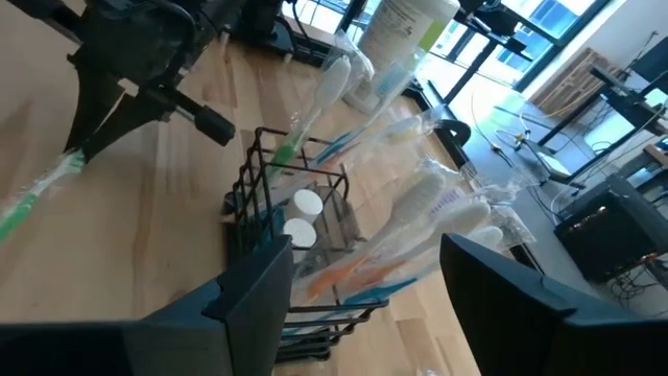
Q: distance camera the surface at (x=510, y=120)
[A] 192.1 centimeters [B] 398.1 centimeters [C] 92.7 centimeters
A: B
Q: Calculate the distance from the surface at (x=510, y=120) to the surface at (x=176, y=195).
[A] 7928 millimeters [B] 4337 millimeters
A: B
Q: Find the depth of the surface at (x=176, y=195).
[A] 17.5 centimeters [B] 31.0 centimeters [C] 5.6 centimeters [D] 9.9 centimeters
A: B
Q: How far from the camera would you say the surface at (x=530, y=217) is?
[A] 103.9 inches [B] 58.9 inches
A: A
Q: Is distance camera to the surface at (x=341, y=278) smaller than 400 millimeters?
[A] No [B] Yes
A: B
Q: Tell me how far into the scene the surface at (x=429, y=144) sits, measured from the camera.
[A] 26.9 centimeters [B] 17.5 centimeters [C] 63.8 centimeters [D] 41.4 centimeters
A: C
